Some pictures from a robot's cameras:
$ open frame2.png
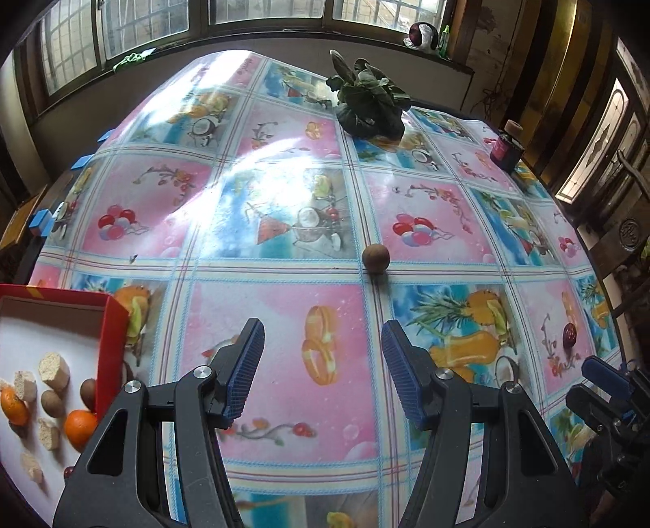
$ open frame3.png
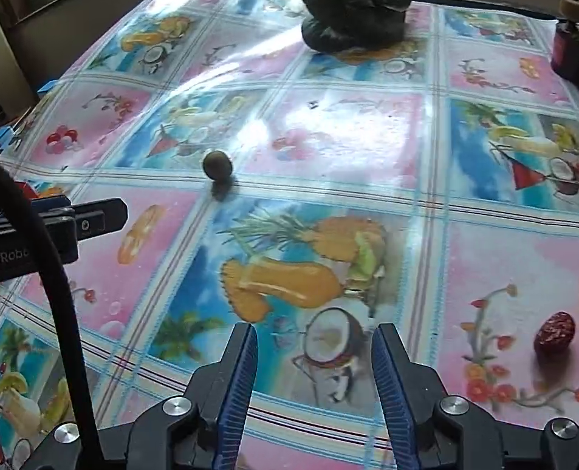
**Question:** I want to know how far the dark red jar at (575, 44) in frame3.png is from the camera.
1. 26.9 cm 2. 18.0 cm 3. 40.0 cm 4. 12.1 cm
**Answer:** 1

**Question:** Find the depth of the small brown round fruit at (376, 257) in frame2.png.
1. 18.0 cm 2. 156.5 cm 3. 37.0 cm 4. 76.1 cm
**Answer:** 1

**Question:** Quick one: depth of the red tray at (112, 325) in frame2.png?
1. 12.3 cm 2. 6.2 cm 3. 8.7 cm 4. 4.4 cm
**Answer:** 1

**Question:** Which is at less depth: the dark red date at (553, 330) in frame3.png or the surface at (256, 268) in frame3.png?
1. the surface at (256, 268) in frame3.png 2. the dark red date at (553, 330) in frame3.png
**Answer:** 2

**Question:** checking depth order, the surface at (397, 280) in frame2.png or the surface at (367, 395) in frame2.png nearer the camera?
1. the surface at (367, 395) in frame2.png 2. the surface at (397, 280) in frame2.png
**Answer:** 1

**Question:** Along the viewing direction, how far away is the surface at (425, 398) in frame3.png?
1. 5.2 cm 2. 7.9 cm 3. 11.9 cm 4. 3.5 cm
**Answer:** 2

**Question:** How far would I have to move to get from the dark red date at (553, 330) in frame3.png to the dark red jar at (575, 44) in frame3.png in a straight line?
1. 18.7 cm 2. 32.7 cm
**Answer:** 2

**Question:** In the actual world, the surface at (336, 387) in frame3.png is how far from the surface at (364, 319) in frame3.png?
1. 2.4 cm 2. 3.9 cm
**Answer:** 2

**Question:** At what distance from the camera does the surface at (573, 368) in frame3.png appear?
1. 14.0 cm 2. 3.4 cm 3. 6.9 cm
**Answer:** 1

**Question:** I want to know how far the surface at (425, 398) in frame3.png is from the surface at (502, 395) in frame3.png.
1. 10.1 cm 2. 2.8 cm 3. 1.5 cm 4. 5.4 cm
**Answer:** 1

